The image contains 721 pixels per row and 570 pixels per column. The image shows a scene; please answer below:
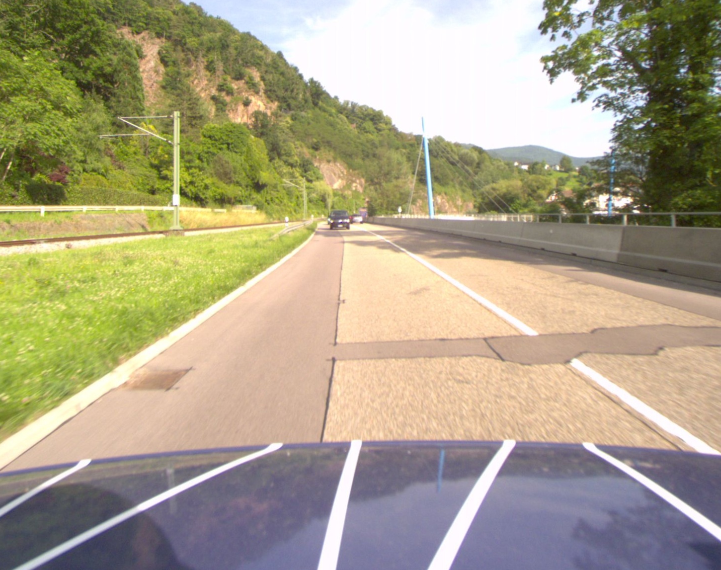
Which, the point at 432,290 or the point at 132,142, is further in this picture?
the point at 132,142

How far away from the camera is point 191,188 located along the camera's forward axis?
54436mm

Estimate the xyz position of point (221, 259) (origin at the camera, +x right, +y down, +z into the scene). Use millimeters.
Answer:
(-4509, -869, 14598)

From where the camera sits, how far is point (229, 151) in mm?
76389

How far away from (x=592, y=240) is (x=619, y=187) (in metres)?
16.9

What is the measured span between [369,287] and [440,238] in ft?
52.6

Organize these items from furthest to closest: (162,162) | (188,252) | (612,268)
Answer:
(162,162) → (188,252) → (612,268)

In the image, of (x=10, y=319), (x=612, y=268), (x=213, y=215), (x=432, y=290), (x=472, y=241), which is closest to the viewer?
(x=10, y=319)

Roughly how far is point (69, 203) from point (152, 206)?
7.32 m

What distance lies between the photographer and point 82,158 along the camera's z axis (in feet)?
138

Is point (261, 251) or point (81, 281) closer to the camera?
point (81, 281)

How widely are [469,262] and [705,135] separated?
8513 millimetres

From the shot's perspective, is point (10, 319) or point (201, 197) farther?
point (201, 197)

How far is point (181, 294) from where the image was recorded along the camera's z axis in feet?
27.8

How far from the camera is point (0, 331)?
234 inches

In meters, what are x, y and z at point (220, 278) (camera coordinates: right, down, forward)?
(-3.32, -0.21, 10.73)

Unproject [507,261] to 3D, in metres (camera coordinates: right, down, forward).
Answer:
(4.40, -0.75, 13.75)

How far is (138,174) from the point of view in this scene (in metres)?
52.2

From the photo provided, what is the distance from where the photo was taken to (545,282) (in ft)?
32.5

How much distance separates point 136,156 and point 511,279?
57232mm

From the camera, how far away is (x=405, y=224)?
43.2 meters

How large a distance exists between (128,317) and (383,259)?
10.1 m

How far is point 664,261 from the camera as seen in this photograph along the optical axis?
30.1 ft
